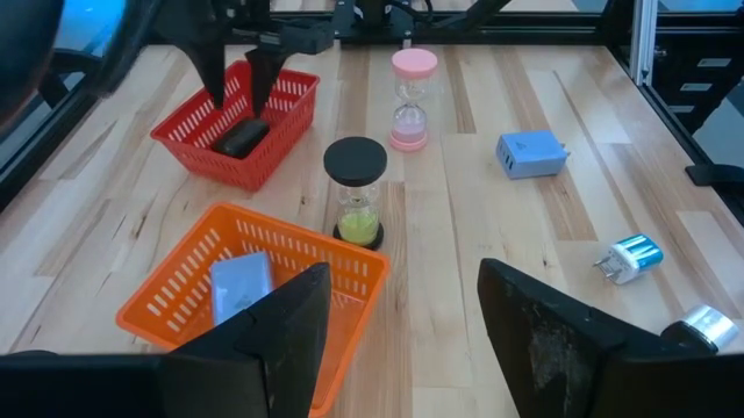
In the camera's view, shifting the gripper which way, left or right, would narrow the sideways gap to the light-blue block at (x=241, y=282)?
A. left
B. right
A
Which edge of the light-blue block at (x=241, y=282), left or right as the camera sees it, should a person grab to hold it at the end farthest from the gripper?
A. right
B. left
B
